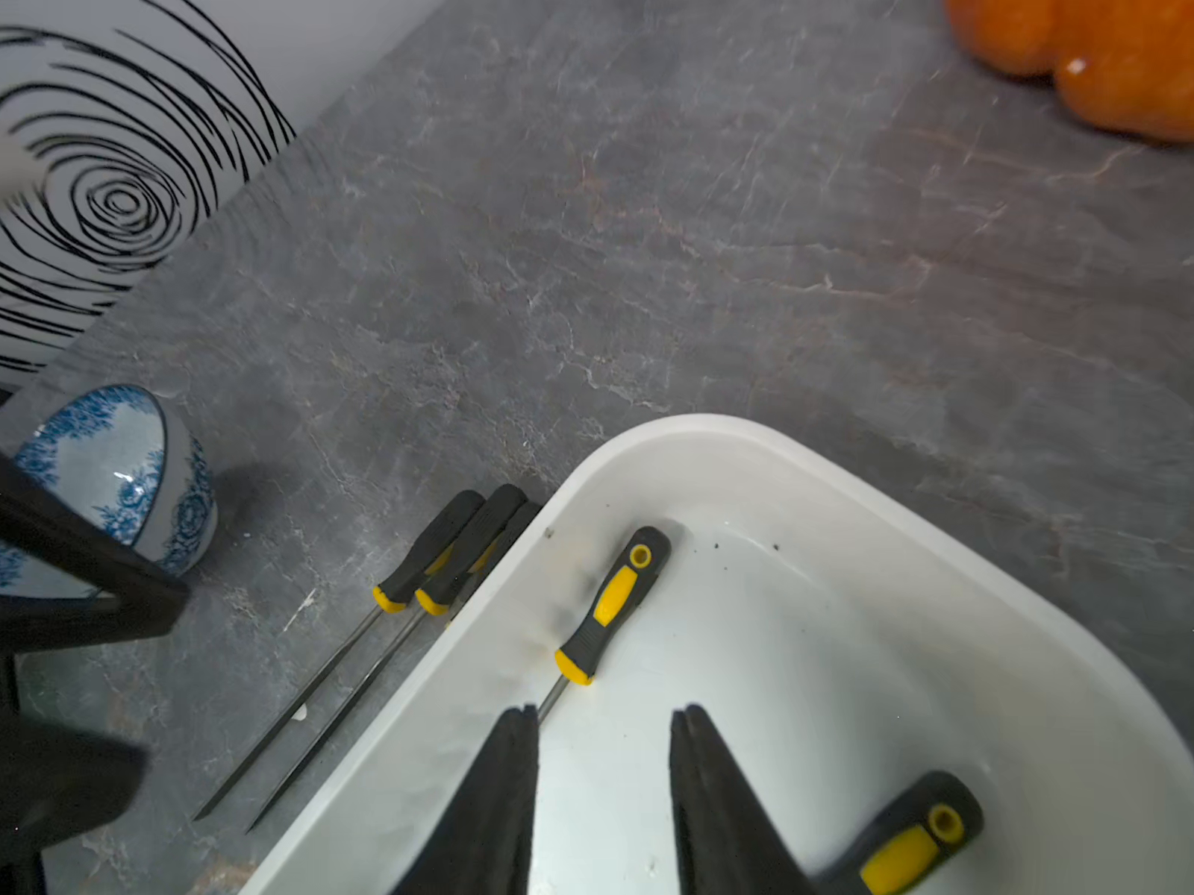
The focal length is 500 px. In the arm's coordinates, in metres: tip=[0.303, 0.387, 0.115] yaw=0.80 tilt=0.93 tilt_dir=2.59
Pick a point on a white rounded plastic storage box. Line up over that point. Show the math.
White rounded plastic storage box: pixel (867, 657)
Going straight down, the gripper lands at: (681, 715)
Offset right in the picture ≈ 0.065 m
Offset up in the picture ≈ 0.017 m
Picture right, in the arm's axes = (cos(yaw), sin(yaw)) = (cos(0.80), sin(0.80)) = (0.697, 0.717)
Picture up, in the arm's axes = (-sin(yaw), cos(yaw)) = (-0.717, 0.697)
Move = offset right * picture right + offset up * picture up = 0.065 * (0.697, 0.717) + 0.017 * (-0.717, 0.697) = (0.033, 0.058) m
New position = tip + move = (0.303, 0.387) + (0.033, 0.058) = (0.336, 0.445) m
Distance to move = sqrt(0.033^2 + 0.058^2) = 0.067 m
Lined up before moving (within 0.02 m)? 0.067 >= 0.02, so no
